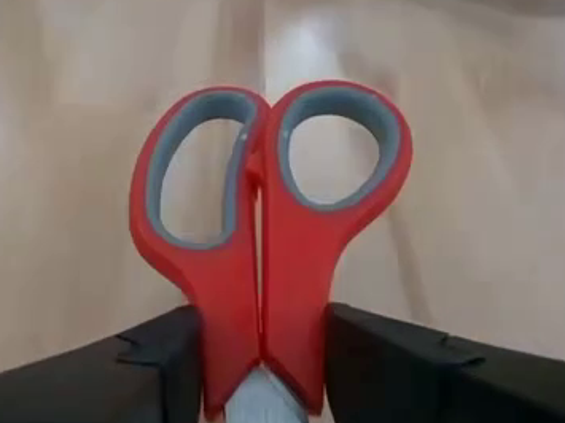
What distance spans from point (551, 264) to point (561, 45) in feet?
0.52

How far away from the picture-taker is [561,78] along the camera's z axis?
263 millimetres

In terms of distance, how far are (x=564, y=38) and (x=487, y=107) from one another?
0.09 meters

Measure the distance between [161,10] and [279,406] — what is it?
0.24 meters

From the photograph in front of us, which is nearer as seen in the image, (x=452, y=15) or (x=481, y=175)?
(x=481, y=175)

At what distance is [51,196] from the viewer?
17.6cm

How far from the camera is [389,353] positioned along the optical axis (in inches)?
3.13

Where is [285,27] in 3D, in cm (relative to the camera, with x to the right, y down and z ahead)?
(0.0, -9.6, 27.8)

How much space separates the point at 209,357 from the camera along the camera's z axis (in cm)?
10.0

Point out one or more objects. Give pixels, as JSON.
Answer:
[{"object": "red-handled scissors", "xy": [264, 212]}]

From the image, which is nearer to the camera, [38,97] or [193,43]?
[38,97]

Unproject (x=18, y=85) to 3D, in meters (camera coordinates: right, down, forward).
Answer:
(-0.120, -0.058, 0.221)

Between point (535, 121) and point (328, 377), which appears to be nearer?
point (328, 377)

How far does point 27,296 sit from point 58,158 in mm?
65

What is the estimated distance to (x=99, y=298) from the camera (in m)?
0.15

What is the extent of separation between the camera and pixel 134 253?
16.3 centimetres

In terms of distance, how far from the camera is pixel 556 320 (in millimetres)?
164

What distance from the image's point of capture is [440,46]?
27.6 cm
